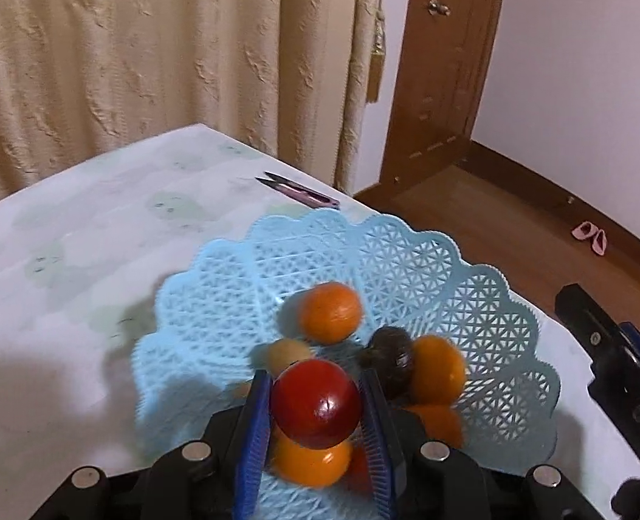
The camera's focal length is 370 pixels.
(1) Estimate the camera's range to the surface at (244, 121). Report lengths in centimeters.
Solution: Around 80.3 centimeters.
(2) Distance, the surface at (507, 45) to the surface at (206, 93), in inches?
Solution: Best guess: 77.4 inches.
